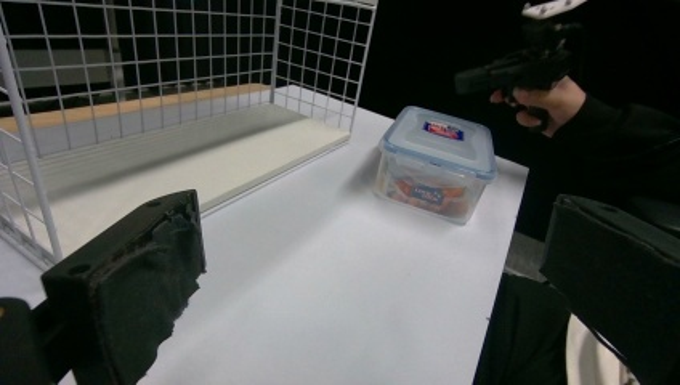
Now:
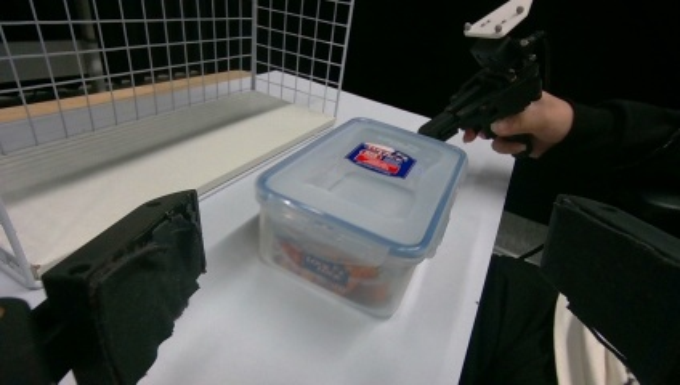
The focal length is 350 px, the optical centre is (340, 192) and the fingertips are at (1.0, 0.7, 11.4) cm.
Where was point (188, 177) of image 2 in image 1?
[208, 185]
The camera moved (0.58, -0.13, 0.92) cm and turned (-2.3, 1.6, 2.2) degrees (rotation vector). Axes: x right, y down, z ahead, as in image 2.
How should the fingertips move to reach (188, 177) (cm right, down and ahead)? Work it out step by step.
Match in image 1: (208, 185)
Lens distortion: small
Corrected for the turn = (208, 185) rotated by (2.3, -1.6, -2.2) degrees = (196, 176)
Shift in x = 196 - 188 = 8 px, too small to triangulate
Depth by eye ~ 32.0 cm
Right of the camera = (x - centre x) * depth / focal length = (188 - 340) * 32.0 / 350 = -13.9 cm
Down from the camera = (y - centre y) * depth / focal length = (177 - 192) * 32.0 / 350 = -1.4 cm
Offset = (right, down, depth) - fingertips = (-13.9, -1.4, 32.0) - (1.0, 0.7, 11.4) = (-14.9, -2.1, 20.6) cm
Would closing now pinch that exact spot? no
